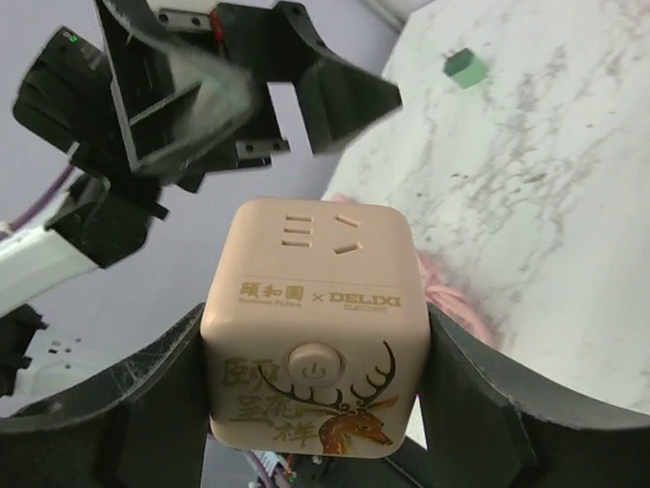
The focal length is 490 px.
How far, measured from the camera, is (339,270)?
0.405 feet

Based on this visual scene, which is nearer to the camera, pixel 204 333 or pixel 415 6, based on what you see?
pixel 204 333

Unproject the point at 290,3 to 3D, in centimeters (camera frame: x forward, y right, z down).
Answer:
(30.8, -2.2, -15.4)

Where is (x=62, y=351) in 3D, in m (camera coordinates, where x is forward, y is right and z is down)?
(0.517, -0.283, 0.116)

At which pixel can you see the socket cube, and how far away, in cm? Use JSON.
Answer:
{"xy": [316, 331], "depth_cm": 11.1}

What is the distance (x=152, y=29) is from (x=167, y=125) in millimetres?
45

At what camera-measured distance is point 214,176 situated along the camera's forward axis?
88.2 centimetres

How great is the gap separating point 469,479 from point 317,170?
0.900 meters

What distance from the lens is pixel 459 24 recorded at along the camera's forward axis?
0.795 metres

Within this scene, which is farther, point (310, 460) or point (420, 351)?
point (310, 460)

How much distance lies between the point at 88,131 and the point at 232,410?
0.262 metres

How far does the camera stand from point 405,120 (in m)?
0.795

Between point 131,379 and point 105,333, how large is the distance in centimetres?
82.0

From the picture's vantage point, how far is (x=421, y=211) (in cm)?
64.7

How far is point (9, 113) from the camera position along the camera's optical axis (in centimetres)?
72.3

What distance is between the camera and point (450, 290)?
1.605 feet

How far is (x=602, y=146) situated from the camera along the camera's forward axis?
459 millimetres

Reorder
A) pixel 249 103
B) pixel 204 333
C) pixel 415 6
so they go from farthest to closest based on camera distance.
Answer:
1. pixel 415 6
2. pixel 249 103
3. pixel 204 333
